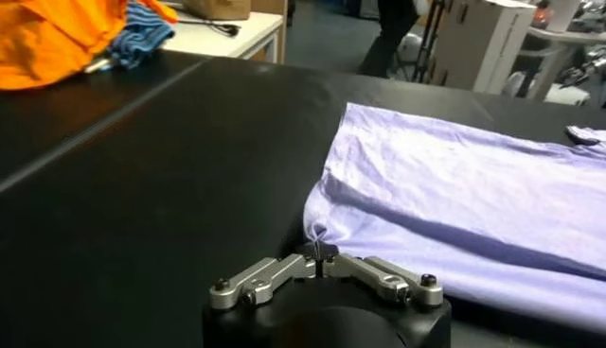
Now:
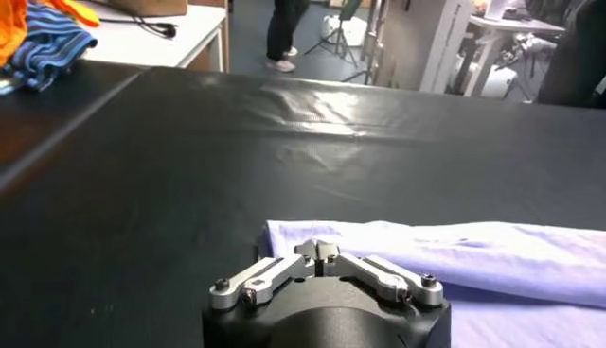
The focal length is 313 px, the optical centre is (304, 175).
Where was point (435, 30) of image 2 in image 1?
[488, 40]
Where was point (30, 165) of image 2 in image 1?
[120, 119]
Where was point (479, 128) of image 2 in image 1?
[514, 122]
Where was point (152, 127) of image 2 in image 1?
[213, 100]
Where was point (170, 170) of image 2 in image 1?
[225, 131]
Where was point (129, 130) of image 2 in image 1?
[194, 100]
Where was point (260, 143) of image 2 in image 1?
[302, 118]
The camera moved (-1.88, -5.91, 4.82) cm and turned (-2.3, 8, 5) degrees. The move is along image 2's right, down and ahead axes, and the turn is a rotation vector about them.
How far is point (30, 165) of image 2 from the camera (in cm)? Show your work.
In image 1: (120, 119)
Lens distortion: small
Corrected for the turn = (120, 119) rotated by (2.3, -8, -5) degrees = (48, 120)
Disparity in y = 120 − 165 = -45 px
Pixels from centre = 120 − 175 = -55 px
Depth = (focal length × move down − pixels from centre × move ahead) ÷ disparity = (313 × (-5.91) − (-55) × 4.82) ÷ (-45) = (-1849.83 − (-265.1)) ÷ (-45) = -1584.73 ÷ (-45) = 35.2 cm
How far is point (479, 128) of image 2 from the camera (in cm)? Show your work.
In image 1: (514, 122)
Lens distortion: small
Corrected for the turn = (514, 122) rotated by (2.3, -8, -5) degrees = (452, 98)
Disparity in y = 98 − 128 = -30 px
Pixels from centre = 98 − 175 = -77 px
Depth = (focal length × move down − pixels from centre × move ahead) ÷ disparity = (313 × (-5.91) − (-77) × 4.82) ÷ (-30) = (-1849.83 − (-371.14)) ÷ (-30) = -1478.69 ÷ (-30) = 49.3 cm
